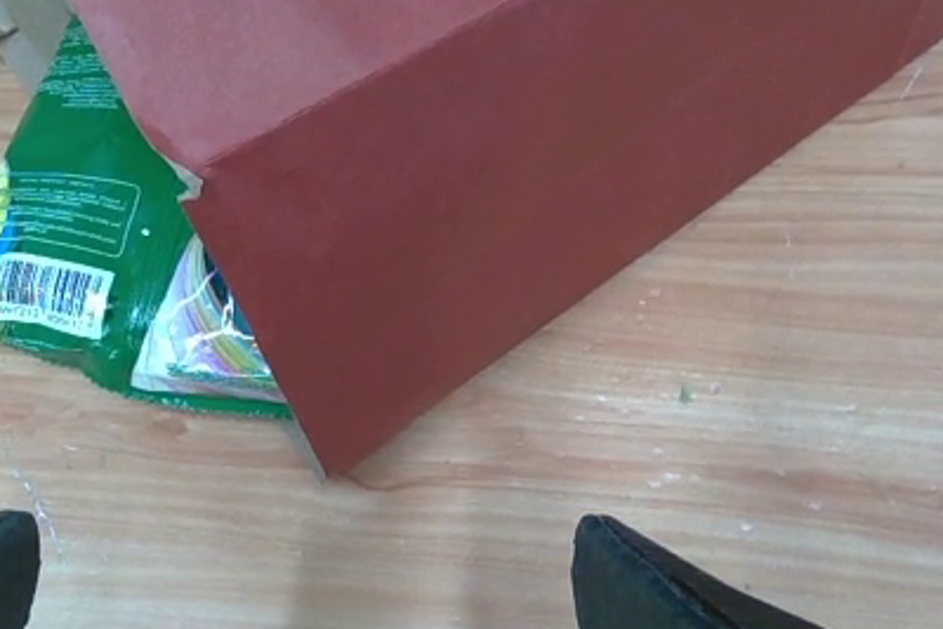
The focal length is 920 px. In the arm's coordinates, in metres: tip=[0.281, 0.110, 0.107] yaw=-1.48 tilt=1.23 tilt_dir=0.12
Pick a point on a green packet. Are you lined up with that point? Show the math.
Green packet: pixel (81, 269)
Going straight down, the gripper lands at: (339, 623)
Gap right in the picture ≈ -0.066 m
Gap up in the picture ≈ 0.087 m
Picture right, in the arm's axes = (cos(yaw), sin(yaw)) = (cos(-1.48), sin(-1.48)) = (0.091, -0.996)
Picture up, in the arm's axes = (-sin(yaw), cos(yaw)) = (0.996, 0.091)
Move = gap right × picture right + gap up × picture up = -0.066 × (0.091, -0.996) + 0.087 × (0.996, 0.091) = (0.081, 0.074) m
New position = tip + move = (0.281, 0.110) + (0.081, 0.074) = (0.362, 0.184) m
Distance to move = √(0.081² + 0.074²) = 0.110 m
Lined up (within 0.02 m)? 0.110 ≥ 0.02, so no
